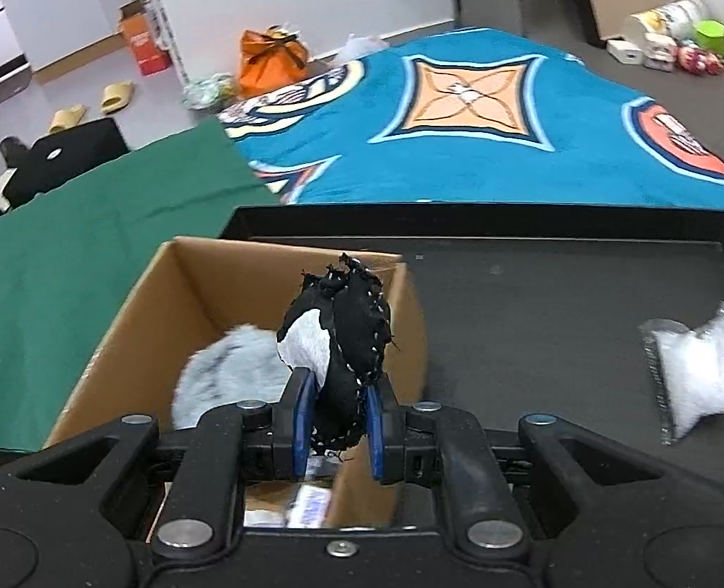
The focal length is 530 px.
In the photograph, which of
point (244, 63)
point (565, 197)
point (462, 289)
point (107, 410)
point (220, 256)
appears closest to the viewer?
point (107, 410)

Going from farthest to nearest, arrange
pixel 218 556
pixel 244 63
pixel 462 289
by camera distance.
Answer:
1. pixel 244 63
2. pixel 462 289
3. pixel 218 556

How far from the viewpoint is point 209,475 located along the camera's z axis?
0.07m

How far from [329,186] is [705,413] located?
34.5 centimetres

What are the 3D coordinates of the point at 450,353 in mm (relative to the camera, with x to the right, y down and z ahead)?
(54, 36, 317)

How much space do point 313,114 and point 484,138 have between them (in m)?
0.18

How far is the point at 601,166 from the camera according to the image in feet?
1.32

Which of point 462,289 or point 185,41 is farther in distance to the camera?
point 185,41

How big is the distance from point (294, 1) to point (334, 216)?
1.21 metres

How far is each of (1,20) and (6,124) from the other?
0.80m

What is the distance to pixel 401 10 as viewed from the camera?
1417mm

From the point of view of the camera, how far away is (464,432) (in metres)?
0.09

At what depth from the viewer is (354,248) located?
38.8 cm

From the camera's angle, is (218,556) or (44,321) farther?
(44,321)

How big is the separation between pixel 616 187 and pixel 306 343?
1.153 ft

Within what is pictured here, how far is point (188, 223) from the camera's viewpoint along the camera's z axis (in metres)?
0.46

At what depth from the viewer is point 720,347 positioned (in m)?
0.24

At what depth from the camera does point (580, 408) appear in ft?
0.91

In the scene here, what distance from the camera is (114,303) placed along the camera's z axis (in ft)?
1.34

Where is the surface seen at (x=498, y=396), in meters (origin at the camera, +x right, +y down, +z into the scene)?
(0.078, 0.059, 0.292)

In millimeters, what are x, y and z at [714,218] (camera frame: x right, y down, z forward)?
(247, -48, 307)

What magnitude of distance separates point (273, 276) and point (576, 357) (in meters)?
0.18

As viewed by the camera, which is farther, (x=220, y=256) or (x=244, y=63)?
(x=244, y=63)
